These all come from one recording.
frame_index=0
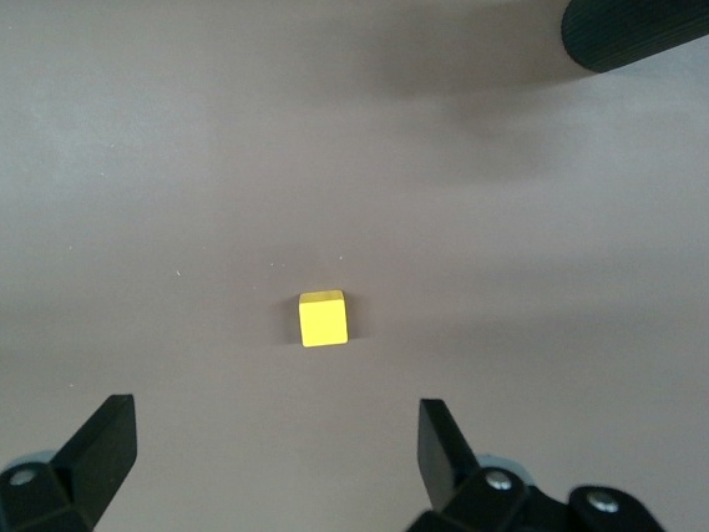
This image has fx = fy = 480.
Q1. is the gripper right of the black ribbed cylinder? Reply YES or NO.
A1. NO

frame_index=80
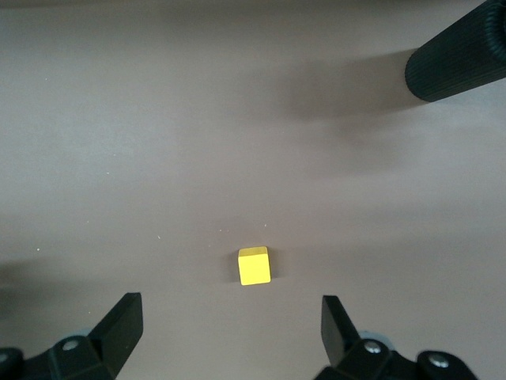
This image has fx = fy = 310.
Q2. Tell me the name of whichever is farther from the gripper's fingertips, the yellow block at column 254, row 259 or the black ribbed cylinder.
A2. the black ribbed cylinder

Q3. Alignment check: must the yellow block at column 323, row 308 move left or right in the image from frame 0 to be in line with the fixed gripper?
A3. left

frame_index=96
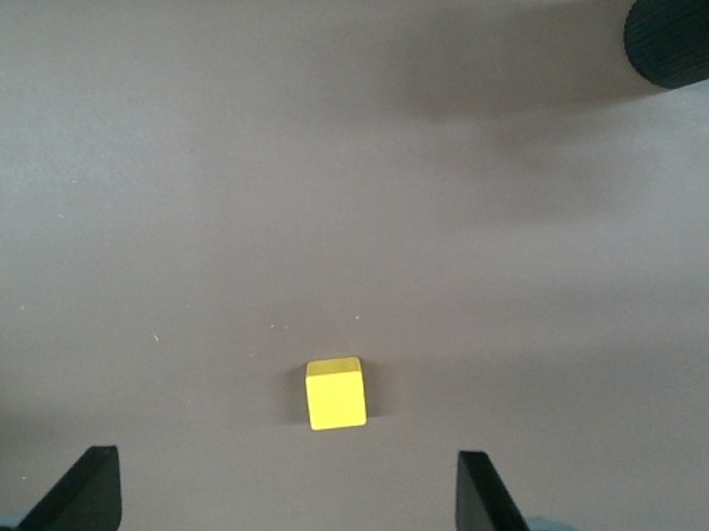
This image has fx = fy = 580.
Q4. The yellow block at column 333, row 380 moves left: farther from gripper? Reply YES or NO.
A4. NO

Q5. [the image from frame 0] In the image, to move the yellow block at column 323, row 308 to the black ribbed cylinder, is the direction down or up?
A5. up

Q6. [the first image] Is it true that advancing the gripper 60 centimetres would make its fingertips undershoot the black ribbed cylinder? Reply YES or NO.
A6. NO

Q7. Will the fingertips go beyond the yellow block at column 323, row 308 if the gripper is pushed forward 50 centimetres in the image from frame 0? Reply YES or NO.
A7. YES

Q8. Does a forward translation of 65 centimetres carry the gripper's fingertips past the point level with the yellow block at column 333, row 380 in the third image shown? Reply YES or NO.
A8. YES

